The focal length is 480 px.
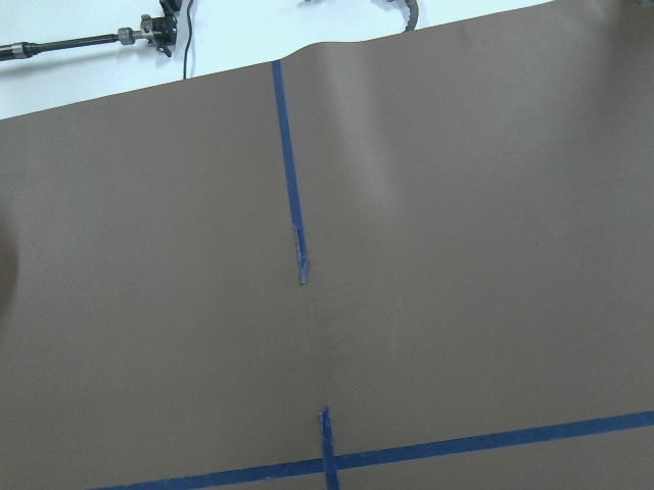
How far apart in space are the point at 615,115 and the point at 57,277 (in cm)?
54.4

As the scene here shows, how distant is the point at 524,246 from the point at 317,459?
243 millimetres

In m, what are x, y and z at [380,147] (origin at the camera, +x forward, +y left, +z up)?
(0.455, -0.051, 0.096)

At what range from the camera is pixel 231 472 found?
375 mm

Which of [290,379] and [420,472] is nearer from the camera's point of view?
[420,472]

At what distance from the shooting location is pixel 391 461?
0.360m

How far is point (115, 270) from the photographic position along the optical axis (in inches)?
17.82

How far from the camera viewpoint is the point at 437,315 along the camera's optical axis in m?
0.393

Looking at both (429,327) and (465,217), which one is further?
(465,217)

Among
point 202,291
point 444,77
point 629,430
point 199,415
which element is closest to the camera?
point 629,430

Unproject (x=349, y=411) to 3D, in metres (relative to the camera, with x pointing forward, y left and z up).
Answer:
(0.377, -0.018, -0.130)

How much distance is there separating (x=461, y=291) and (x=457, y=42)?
0.262 meters

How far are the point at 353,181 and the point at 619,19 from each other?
310mm

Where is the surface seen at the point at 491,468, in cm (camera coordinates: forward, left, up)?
(34.9, -12.0, -16.2)

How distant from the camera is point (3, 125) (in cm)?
53.8

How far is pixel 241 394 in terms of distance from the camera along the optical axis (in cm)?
39.4

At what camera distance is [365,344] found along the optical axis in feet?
1.291

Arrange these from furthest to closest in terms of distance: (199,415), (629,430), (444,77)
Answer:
1. (444,77)
2. (199,415)
3. (629,430)

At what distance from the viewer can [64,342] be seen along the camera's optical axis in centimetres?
43.4

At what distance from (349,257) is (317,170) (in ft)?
0.311

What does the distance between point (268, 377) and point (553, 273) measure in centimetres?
25.1

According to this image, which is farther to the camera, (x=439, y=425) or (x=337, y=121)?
(x=337, y=121)

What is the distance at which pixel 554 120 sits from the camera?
0.438 m
